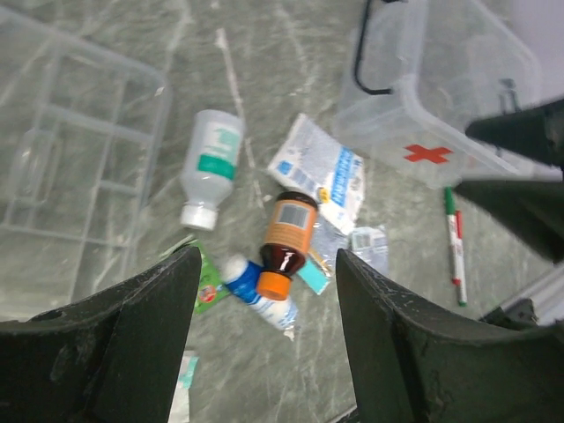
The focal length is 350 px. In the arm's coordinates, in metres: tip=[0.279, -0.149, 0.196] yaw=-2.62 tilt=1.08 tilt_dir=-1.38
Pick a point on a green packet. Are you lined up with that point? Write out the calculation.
Green packet: pixel (212, 290)
Spot straight below the gripper: (177, 256)
Error right in the image ≈ 0.027 m
Error up in the image ≈ -0.029 m
Image right, in the arm's axes = (cos(yaw), sin(yaw)) = (cos(-2.62), sin(-2.62)) = (-0.867, -0.498)
Image up, in the arm's axes = (-sin(yaw), cos(yaw)) = (0.498, -0.867)
Move = error right × image right + error up × image up = 0.027 × (-0.867, -0.498) + (-0.029) × (0.498, -0.867) = (-0.038, 0.012) m
Goal = tip + move = (0.279, -0.149) + (-0.038, 0.012) = (0.241, -0.137) m
Length of the move = √((-0.038)² + 0.012²) = 0.040 m
Lined up (within 0.02 m)? 0.040 ≥ 0.02, so no
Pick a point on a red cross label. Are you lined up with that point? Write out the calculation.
Red cross label: pixel (421, 153)
Spot straight below the gripper: (177, 256)
Error right in the image ≈ 0.243 m
Error up in the image ≈ 0.112 m
Image right, in the arm's axes = (cos(yaw), sin(yaw)) = (cos(-2.62), sin(-2.62)) = (-0.867, -0.498)
Image up, in the arm's axes = (-sin(yaw), cos(yaw)) = (0.498, -0.867)
Move = error right × image right + error up × image up = 0.243 × (-0.867, -0.498) + 0.112 × (0.498, -0.867) = (-0.155, -0.218) m
Goal = tip + move = (0.279, -0.149) + (-0.155, -0.218) = (0.124, -0.367) m
Length of the move = √((-0.155)² + (-0.218)²) = 0.267 m
Lined up (within 0.02 m)? 0.267 ≥ 0.02, so no
